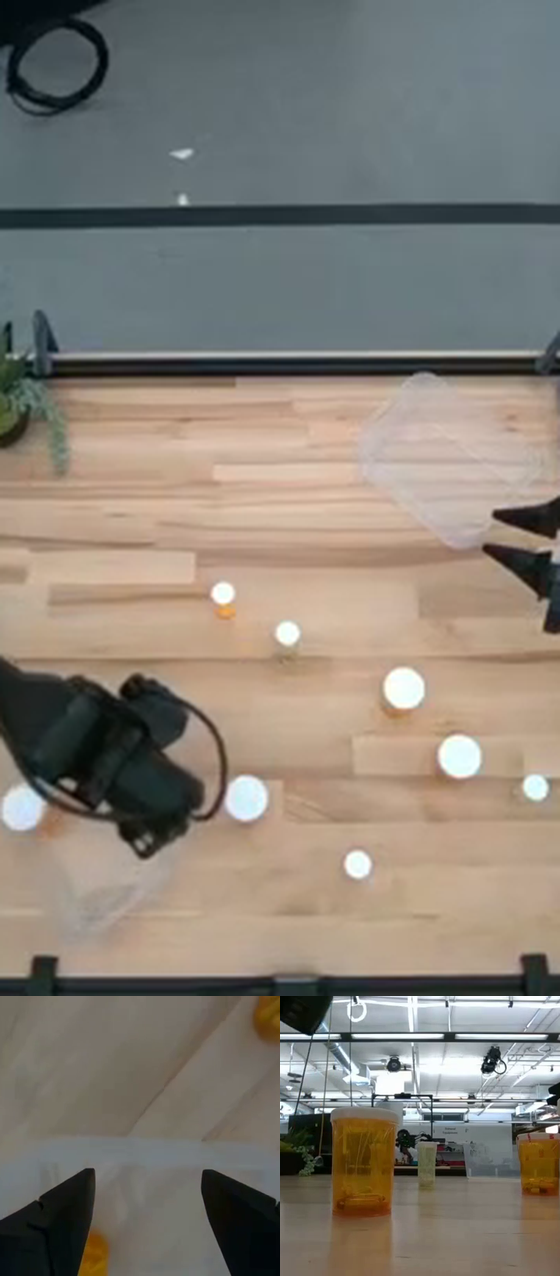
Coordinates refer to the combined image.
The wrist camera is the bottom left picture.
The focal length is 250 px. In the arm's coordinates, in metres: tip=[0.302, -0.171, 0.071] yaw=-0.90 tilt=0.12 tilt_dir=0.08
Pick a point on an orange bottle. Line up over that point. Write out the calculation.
Orange bottle: at (97, 1251)
Going straight down, the gripper lands at: (134, 1136)
Error right in the picture ≈ -0.031 m
Error up in the picture ≈ -0.093 m
Picture right, in the arm's axes = (cos(yaw), sin(yaw)) = (cos(-0.90), sin(-0.90)) = (0.622, -0.783)
Picture up, in the arm's axes = (-sin(yaw), cos(yaw)) = (0.783, 0.622)
Move = error right × picture right + error up × picture up = -0.031 × (0.622, -0.783) + (-0.093) × (0.783, 0.622) = (-0.092, -0.034) m
Goal = tip + move = (0.302, -0.171) + (-0.092, -0.034) = (0.210, -0.205) m
Length of the move = √((-0.092)² + (-0.034)²) = 0.098 m
Lined up to begin with (within 0.02 m)? 0.098 ≥ 0.02, so no
